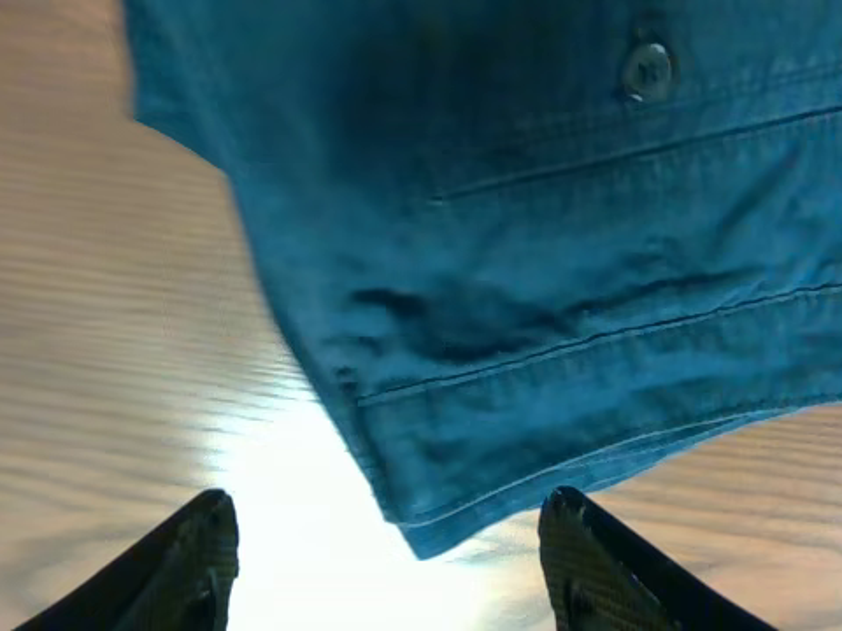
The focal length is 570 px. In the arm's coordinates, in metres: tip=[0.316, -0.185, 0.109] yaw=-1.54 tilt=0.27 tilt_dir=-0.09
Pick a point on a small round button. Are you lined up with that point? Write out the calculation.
Small round button: pixel (648, 72)
Spot straight below the gripper: (378, 357)
Offset right in the image ≈ 0.086 m
Offset up in the image ≈ 0.094 m
Image right, in the arm's axes = (cos(yaw), sin(yaw)) = (cos(-1.54), sin(-1.54)) = (0.031, -1.000)
Image up, in the arm's axes = (-sin(yaw), cos(yaw)) = (1.000, 0.031)
Move = offset right × image right + offset up × image up = 0.086 × (0.031, -1.000) + 0.094 × (1.000, 0.031) = (0.097, -0.083) m
Target = tip + move = (0.316, -0.185) + (0.097, -0.083) = (0.413, -0.268) m
Distance to move = √(0.097² + (-0.083)²) = 0.128 m
Lined up (within 0.02 m)? 0.128 ≥ 0.02, so no
